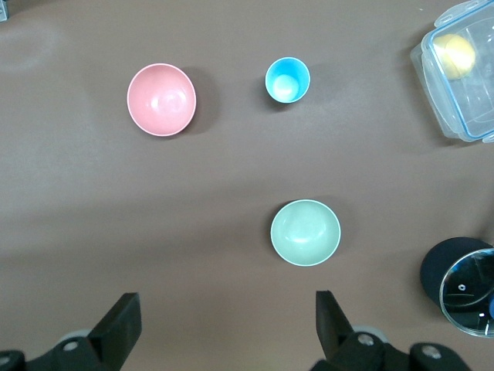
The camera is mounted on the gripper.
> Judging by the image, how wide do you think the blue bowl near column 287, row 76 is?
I'd put it at 8 centimetres.
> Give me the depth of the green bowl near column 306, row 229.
Its depth is about 63 centimetres.
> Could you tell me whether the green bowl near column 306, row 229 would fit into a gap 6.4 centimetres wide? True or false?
false
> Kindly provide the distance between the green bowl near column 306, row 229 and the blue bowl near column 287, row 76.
I get 31 centimetres.
